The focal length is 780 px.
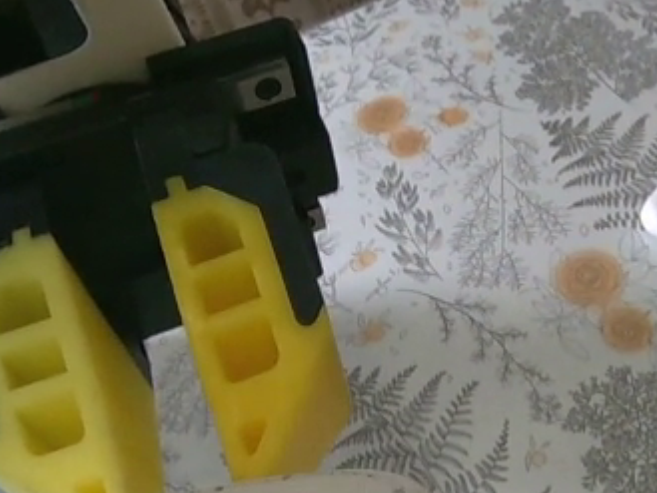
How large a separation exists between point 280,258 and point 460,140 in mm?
421

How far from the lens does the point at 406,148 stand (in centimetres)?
55.9

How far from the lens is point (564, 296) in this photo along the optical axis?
44.3cm

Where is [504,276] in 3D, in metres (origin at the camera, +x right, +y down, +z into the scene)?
(0.106, 0.018, 0.463)

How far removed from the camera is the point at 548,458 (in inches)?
15.11

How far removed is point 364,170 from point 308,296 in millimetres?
421

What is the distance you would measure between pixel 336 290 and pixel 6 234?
1.137ft

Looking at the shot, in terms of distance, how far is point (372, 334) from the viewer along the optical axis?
0.465 metres

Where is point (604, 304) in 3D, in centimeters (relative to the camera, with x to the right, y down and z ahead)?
(15.6, 3.3, 43.0)

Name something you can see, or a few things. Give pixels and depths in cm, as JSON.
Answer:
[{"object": "tabletop", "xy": [542, 104], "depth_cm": 54.8}]

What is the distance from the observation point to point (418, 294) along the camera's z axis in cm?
47.5

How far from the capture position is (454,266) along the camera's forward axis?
479mm

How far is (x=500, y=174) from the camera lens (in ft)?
1.697

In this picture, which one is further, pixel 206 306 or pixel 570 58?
pixel 570 58

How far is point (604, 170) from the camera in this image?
0.493 m

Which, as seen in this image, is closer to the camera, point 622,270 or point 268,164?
point 268,164

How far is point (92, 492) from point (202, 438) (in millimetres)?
319

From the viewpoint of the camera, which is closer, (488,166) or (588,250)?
(588,250)
